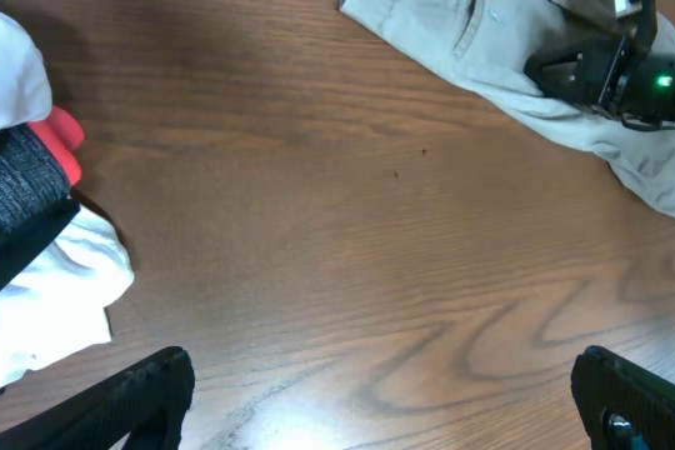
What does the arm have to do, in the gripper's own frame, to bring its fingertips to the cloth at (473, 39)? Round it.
0.09 meters to the right, 0.06 meters up, 0.38 meters forward
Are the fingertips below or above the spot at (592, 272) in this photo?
below
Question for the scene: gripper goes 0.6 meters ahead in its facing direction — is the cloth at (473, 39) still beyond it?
no
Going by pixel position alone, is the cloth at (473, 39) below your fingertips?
no
